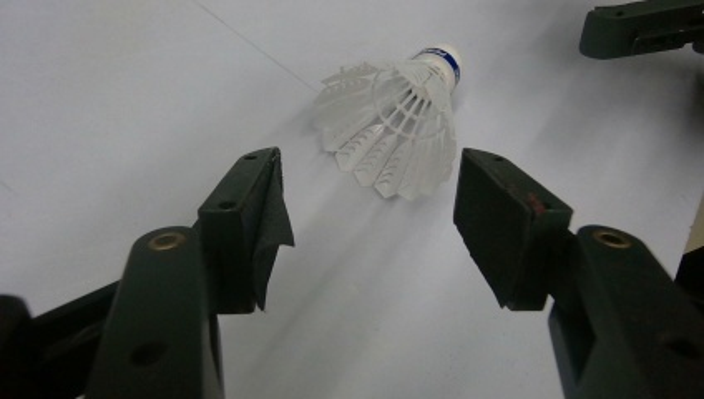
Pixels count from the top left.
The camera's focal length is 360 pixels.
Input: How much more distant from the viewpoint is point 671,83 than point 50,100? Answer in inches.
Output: 2.9 in
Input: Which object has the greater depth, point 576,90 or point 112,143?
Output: point 576,90
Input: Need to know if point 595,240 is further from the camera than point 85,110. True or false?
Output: false
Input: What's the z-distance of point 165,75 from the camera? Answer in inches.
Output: 6.7 in
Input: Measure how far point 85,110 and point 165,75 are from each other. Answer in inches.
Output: 1.5 in
